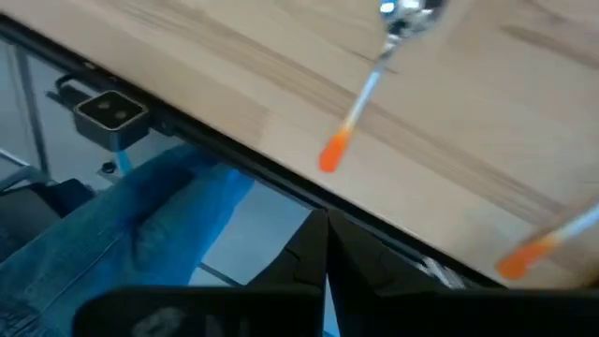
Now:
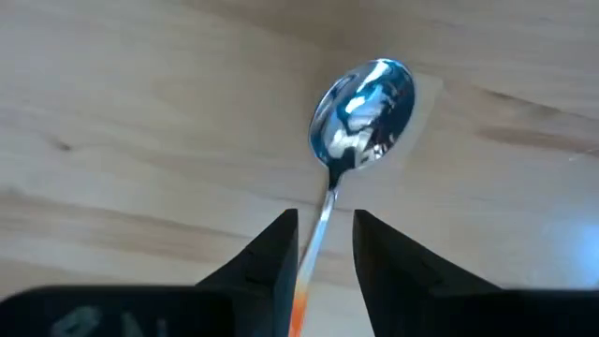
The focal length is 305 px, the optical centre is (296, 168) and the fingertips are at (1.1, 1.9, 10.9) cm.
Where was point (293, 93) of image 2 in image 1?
out of view
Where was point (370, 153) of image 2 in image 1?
[421, 15]
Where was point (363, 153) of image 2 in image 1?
[416, 15]
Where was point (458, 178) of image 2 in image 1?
[479, 62]
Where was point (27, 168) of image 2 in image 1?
out of view
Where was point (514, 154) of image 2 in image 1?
[524, 52]
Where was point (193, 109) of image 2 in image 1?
out of view
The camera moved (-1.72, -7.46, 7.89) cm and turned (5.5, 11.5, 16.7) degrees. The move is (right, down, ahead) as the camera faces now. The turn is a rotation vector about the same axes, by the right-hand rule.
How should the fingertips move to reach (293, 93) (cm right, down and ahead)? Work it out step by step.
In image 1: out of view, so can't triangulate
Estimated depth ~ 11.2 cm
Right of the camera = (x - centre x) * depth / focal length = (293 - 296) * 11.2 / 305 = -0.1 cm
Down from the camera = (y - centre y) * depth / focal length = (93 - 168) * 11.2 / 305 = -2.8 cm
From the fingertips = (right, down, depth) - fingertips = (-0.1, -2.8, 11.2) - (1.1, 1.9, 10.9) = (-1.2, -4.7, 0.3) cm
Between the fingers? no
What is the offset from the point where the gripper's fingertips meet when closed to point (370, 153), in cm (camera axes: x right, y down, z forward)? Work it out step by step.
In image 1: (421, 15)
Lens distortion: small
Corrected for the turn = (421, 15) rotated by (-5.5, -11.5, -16.7) degrees = (311, 37)
Shift in y = 37 - 153 = -116 px
Pixels from centre = 37 - 168 = -131 px
Depth = (focal length * move down - pixels from centre * move ahead) / shift = (305 * (-7.46) - (-131) * 7.89) / (-116) = (-2275.3 - (-1033.59)) / (-116) = -1241.71 / (-116) = 10.7 cm
Right of the camera = (x - centre x) * depth / focal length = (370 - 296) * 10.7 / 305 = 2.6 cm
Down from the camera = (y - centre y) * depth / focal length = (153 - 168) * 10.7 / 305 = -0.5 cm
From the fingertips = (right, down, depth) - fingertips = (2.6, -0.5, 10.7) - (1.1, 1.9, 10.9) = (1.5, -2.4, -0.2) cm
Between the fingers? no
